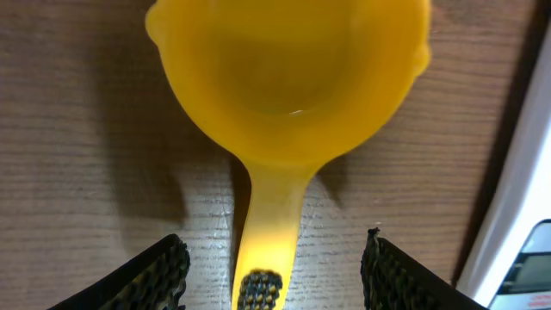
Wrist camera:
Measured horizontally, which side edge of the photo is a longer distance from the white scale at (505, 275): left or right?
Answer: Left
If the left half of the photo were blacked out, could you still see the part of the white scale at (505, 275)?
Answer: Yes
